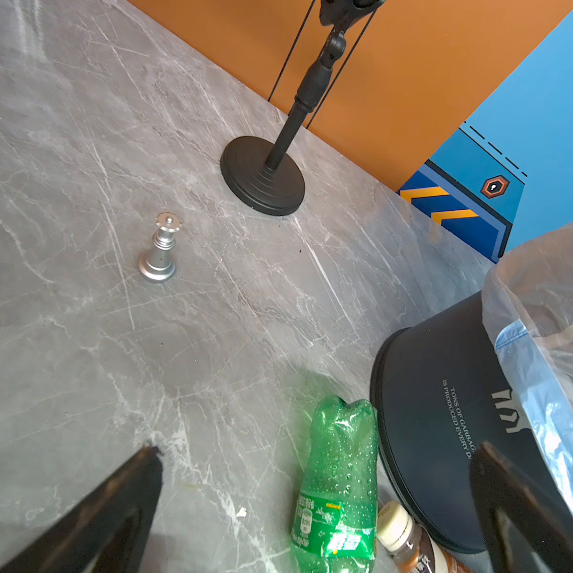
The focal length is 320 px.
In the camera view, which side of the silver figurine, right or left, faces away from the gripper?
Answer: left
If the image is rotated 180 degrees, which side of the silver figurine does the big green bottle at pixel column 336, row 490 end up on: left or right?
Answer: left
Plotting raw top-origin pixel (x, y) centers on a standard y-up chart, which point sits nearer the chart's top, the big green bottle at pixel column 336, row 490 or the silver figurine?
Answer: the big green bottle
